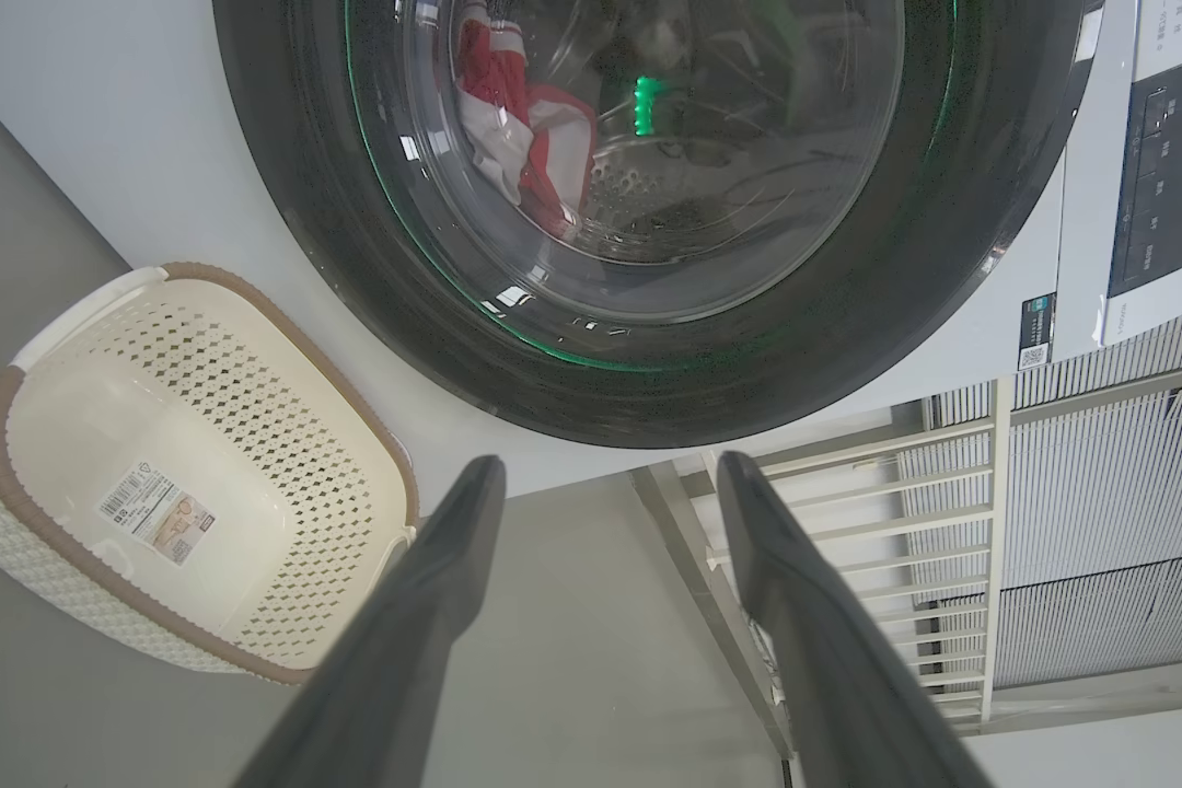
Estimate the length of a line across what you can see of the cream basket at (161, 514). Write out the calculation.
Physical size ≈ 24.5 cm
Endpoints: (82, 619), (300, 332)
Size in pixels = √((300 − 82)² + (619 − 332)²) = 360 px
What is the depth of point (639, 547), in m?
1.45
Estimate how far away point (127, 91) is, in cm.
36.0
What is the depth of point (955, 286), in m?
0.33
